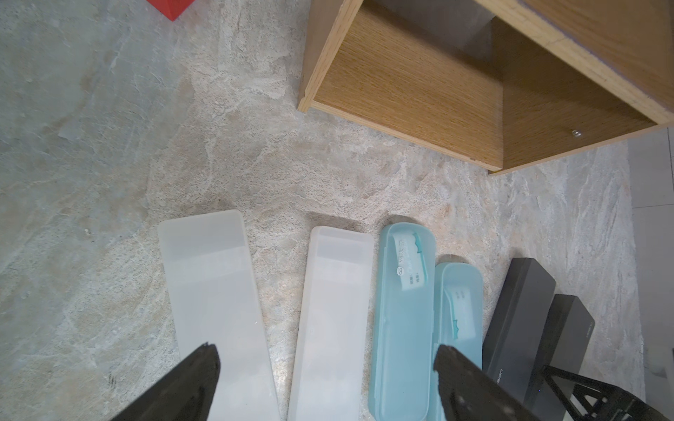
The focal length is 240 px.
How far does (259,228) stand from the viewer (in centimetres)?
24.0

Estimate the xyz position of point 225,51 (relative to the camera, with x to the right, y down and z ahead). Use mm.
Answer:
(-104, -161, 241)

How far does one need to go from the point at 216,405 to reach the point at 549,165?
23.69 inches

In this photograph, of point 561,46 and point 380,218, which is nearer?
point 561,46

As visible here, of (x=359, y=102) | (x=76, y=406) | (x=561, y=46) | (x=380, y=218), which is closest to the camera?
(x=561, y=46)

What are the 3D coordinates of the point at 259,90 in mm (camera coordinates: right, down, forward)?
(-73, -128, 250)

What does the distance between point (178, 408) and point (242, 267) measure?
144 millimetres

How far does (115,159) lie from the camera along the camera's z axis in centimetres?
20.1

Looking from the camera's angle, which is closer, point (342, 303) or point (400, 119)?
point (342, 303)

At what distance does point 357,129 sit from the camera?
289 mm

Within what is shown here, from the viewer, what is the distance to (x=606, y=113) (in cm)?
24.7

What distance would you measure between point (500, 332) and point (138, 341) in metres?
0.41

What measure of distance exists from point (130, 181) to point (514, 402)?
273 millimetres

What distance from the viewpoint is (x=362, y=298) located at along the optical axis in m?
0.26

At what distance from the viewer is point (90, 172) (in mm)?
194

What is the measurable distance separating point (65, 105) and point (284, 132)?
17.8 cm

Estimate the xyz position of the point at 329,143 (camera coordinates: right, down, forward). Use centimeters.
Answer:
(0.1, -8.4, 27.5)

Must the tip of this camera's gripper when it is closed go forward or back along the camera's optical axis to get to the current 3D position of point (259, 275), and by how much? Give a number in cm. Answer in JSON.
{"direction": "forward", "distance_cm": 14.2}

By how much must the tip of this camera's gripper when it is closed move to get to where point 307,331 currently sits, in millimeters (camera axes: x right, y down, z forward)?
(-21, 57, 146)

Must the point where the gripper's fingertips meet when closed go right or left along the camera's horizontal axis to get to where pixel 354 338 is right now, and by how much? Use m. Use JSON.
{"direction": "right", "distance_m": 0.029}

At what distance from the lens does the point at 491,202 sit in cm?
36.8

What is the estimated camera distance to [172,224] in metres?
0.19

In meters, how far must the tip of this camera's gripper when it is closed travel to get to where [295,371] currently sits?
0.17

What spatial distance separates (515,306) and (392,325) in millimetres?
199

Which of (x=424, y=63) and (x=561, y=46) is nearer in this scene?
(x=561, y=46)

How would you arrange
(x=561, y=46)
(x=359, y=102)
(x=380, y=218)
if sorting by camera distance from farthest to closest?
1. (x=380, y=218)
2. (x=359, y=102)
3. (x=561, y=46)

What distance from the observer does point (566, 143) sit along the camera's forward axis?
10.94 inches
